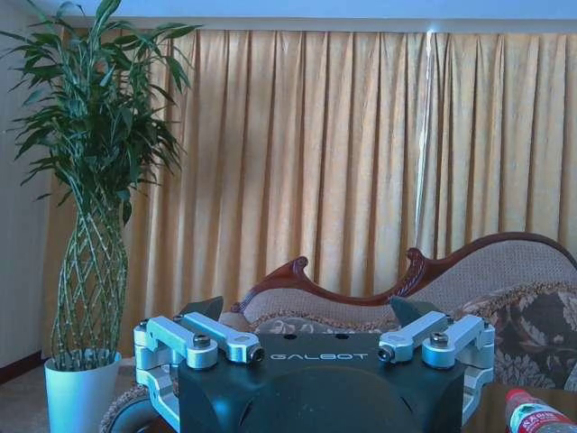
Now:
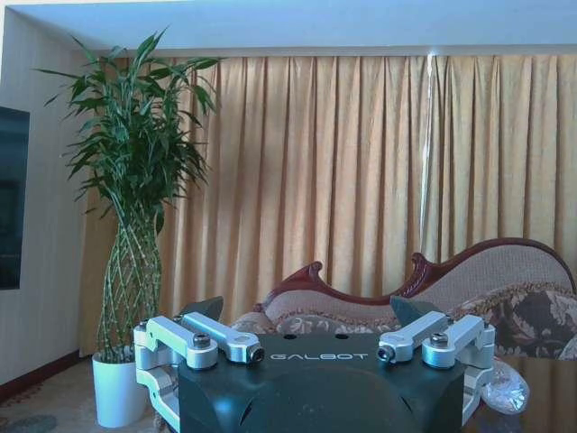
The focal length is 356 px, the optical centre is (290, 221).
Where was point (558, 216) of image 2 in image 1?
[563, 210]
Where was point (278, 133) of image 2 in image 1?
[262, 115]
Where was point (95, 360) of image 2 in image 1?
[47, 367]
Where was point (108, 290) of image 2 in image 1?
[64, 288]
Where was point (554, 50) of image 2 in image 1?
[563, 27]
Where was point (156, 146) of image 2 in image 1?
[119, 123]
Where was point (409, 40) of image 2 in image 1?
[408, 13]
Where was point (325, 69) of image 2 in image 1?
[315, 46]
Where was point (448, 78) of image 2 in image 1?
[448, 57]
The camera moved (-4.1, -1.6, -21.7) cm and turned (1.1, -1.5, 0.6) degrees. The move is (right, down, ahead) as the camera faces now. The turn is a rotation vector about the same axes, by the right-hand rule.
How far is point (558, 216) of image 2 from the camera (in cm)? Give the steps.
In image 1: (563, 210)
Lens distortion: small
Corrected for the turn = (563, 210) rotated by (-1.1, 1.5, -0.6) degrees = (578, 214)
Parallax in x = 578 − 558 = 20 px
Pixels from centre = 578 − 290 = 288 px
Depth = (focal length × move right − pixels from centre × move ahead) / parallax = (356 × (-4.1) − 288 × (-21.7)) / 20 = (-1459.6 − (-6249.6)) / 20 = 4790 / 20 = 239.5 cm
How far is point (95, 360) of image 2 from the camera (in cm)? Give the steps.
In image 1: (47, 367)
Lens distortion: small
Corrected for the turn = (47, 367) rotated by (-1.1, 1.5, -0.6) degrees = (60, 375)
Parallax in x = 60 − 95 = -35 px
Pixels from centre = 60 − 290 = -230 px
Depth = (focal length × move right − pixels from centre × move ahead) / parallax = (356 × (-4.1) − (-230) × (-21.7)) / (-35) = (-1459.6 − 4991) / (-35) = -6450.6 / (-35) = 184.3 cm
